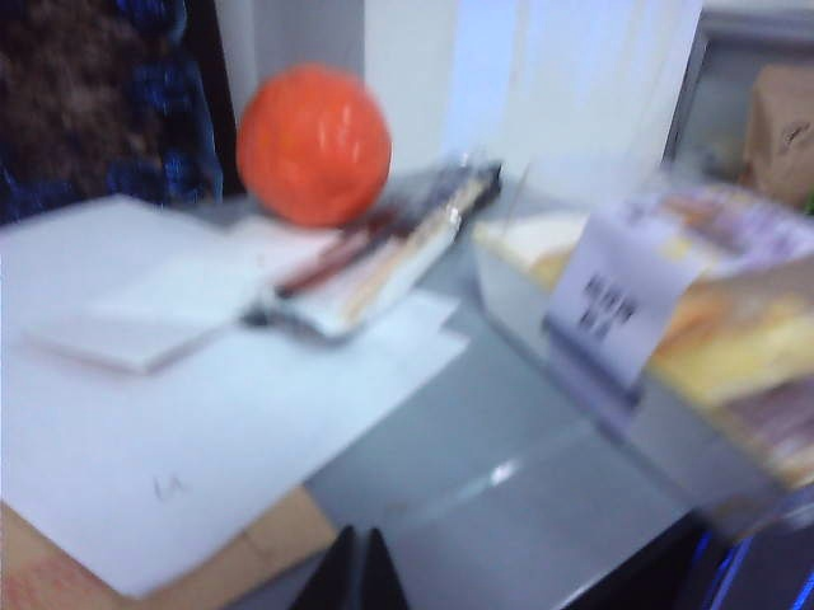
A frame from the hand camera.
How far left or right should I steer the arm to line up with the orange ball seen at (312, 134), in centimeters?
left by 4.1

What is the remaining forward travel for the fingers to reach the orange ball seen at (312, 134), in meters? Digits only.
0.204

